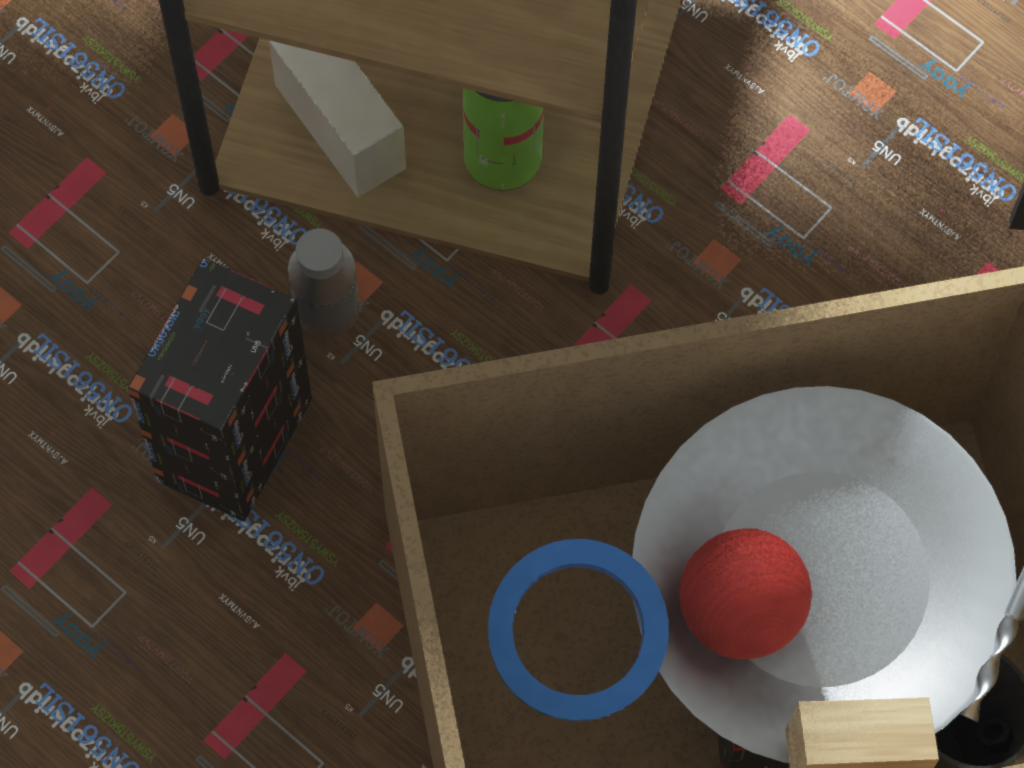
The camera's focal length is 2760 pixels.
camera range to the spot at pixel (432,469): 171 cm
the spot at pixel (778,600) range from camera: 157 cm
3D dist the box located at (222,389) to the plate located at (862,548): 39 cm
estimated depth of the box located at (222,389): 165 cm
lens-to-spot at pixel (651,628) distance: 159 cm
the block located at (341,114) depth value: 183 cm
camera depth of the plate located at (862,548): 164 cm
